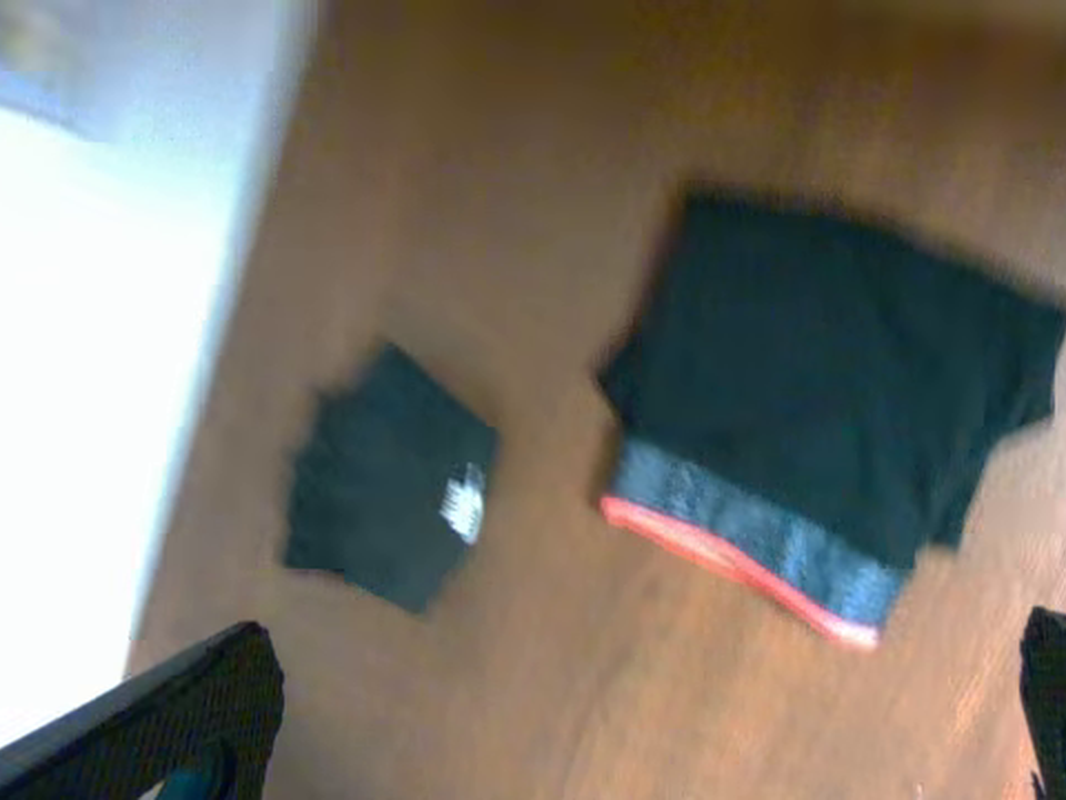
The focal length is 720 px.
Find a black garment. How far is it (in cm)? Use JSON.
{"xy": [840, 365], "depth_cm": 39.4}
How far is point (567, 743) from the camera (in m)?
0.47
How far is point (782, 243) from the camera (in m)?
0.41
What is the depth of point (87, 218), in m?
0.47
